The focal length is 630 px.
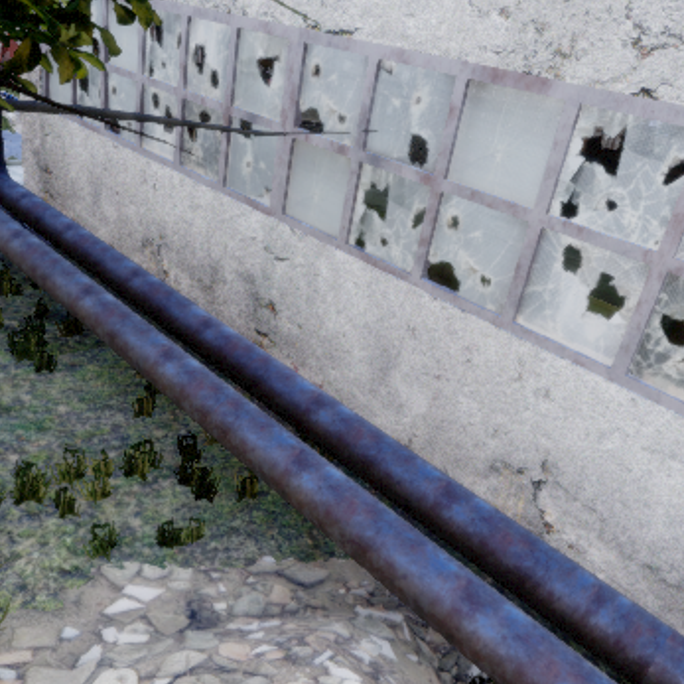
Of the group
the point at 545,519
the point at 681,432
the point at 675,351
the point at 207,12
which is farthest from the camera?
the point at 675,351

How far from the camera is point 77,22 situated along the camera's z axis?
353 centimetres

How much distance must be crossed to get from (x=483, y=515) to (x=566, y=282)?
3.08m

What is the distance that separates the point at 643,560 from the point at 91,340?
346 inches

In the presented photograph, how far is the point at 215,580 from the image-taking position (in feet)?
21.2

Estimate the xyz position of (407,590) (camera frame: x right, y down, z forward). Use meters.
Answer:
(0.57, 2.15, 5.36)

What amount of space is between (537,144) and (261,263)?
11.5 metres

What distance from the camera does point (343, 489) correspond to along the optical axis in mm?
6094

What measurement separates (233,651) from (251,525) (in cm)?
231

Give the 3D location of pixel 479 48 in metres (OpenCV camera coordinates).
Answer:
(1.42, -2.97, 6.39)

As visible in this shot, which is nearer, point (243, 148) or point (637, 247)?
point (637, 247)

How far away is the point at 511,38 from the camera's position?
6.13 metres

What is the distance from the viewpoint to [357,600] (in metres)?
6.50

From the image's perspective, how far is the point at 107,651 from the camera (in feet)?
17.7

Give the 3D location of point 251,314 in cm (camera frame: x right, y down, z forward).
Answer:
(-139, -42, 1002)

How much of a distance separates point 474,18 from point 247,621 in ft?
20.9

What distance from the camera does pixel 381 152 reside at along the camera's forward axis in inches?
889

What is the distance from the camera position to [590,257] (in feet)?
29.3

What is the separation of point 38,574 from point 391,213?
20.3 feet

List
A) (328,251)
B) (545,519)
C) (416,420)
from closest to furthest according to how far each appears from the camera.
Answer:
(545,519)
(416,420)
(328,251)

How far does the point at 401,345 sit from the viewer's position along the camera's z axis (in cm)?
787

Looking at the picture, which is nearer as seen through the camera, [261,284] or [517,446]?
[517,446]

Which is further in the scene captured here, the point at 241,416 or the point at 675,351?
the point at 675,351
